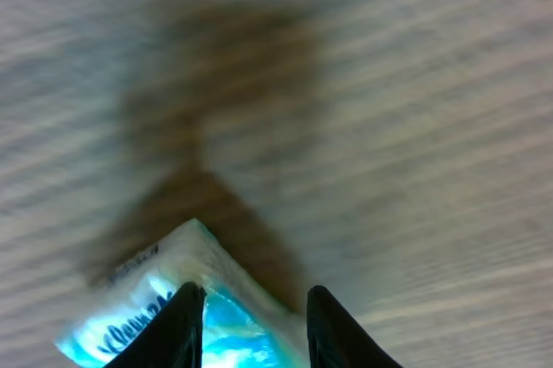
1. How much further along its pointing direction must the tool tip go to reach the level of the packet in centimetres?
0.6 cm
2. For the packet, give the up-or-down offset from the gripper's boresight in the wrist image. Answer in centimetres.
Down by 1.8 cm
